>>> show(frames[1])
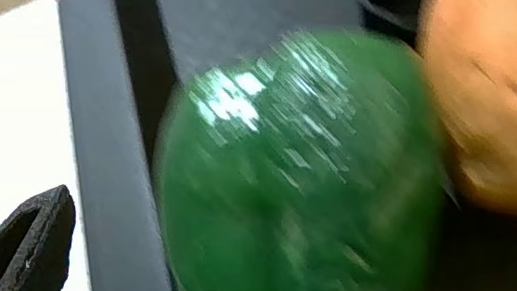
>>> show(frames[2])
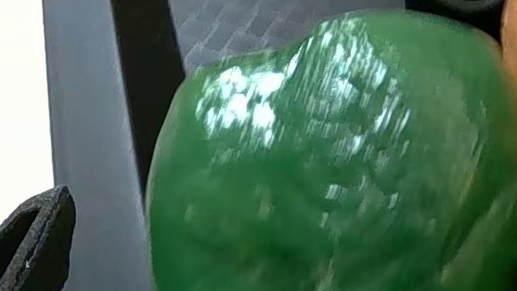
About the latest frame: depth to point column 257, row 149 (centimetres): 11
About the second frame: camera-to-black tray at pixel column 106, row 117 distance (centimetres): 18
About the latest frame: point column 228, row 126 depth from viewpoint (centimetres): 11
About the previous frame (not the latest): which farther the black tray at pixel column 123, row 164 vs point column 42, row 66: point column 42, row 66
